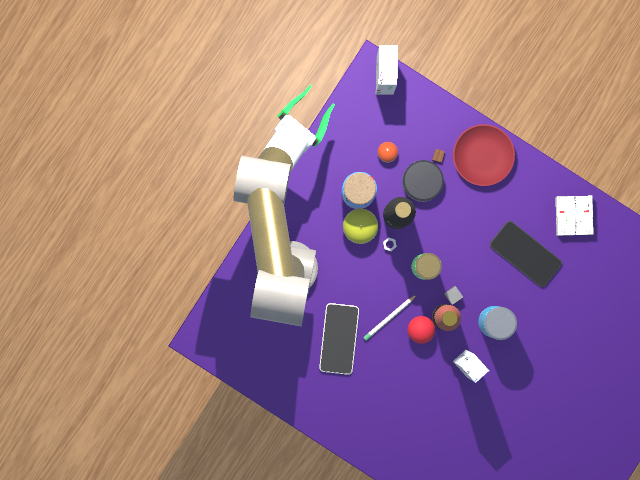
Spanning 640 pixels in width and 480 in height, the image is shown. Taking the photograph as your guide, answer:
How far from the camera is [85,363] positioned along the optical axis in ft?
12.745

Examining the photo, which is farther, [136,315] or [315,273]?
[136,315]

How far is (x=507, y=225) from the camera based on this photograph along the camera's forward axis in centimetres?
316.6

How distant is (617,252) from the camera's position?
3.172 meters

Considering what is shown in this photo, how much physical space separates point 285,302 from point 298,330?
18.93 inches

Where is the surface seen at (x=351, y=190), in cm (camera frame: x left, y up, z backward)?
(-6.3, 9.9, -303.9)

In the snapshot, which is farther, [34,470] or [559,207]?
[34,470]

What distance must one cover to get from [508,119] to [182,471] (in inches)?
48.31

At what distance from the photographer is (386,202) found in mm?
3175

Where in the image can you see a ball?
[387, 152]

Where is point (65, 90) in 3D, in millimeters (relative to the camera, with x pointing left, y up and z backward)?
(653, 384, -3902)

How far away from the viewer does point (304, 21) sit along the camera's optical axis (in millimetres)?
3906

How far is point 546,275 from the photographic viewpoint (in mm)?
3163

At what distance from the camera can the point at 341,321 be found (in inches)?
124.45

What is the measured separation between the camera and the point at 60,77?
3903mm

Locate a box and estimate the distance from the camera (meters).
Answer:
(471, 366), 2.988 meters

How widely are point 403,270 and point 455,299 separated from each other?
125 millimetres

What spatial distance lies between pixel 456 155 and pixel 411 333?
38.2 cm
